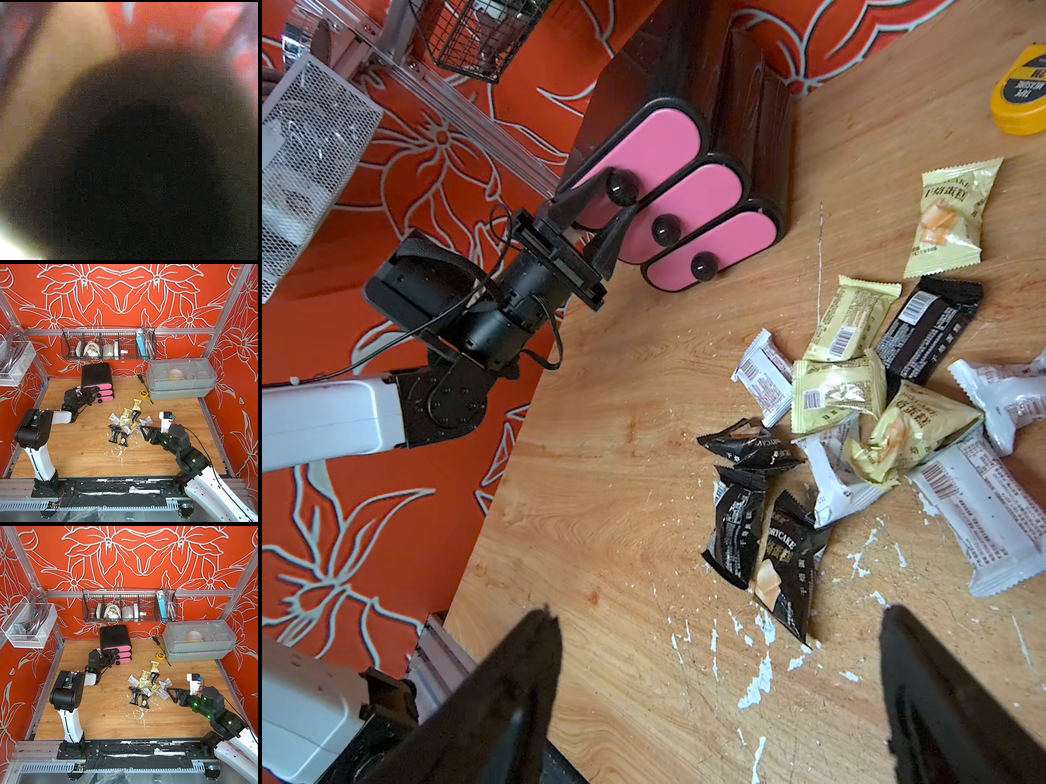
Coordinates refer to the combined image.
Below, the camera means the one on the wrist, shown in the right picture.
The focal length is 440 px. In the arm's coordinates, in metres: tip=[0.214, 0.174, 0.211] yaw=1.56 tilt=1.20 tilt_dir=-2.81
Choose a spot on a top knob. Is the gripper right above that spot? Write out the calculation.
Top knob: pixel (623, 187)
Spot straight below the gripper: (980, 678)
Error right in the image ≈ -0.158 m
Error up in the image ≈ 0.361 m
Image right, in the arm's axes = (cos(yaw), sin(yaw)) = (cos(1.56), sin(1.56)) = (0.011, 1.000)
Image up, in the arm's axes = (-sin(yaw), cos(yaw)) = (-1.000, 0.011)
Move = error right * image right + error up * image up = -0.158 * (0.011, 1.000) + 0.361 * (-1.000, 0.011) = (-0.363, -0.154) m
Goal = tip + move = (0.214, 0.174) + (-0.363, -0.154) = (-0.149, 0.020) m
Length of the move = sqrt((-0.363)^2 + (-0.154)^2) = 0.394 m
Lined up (within 0.02 m)? 0.394 >= 0.02, so no
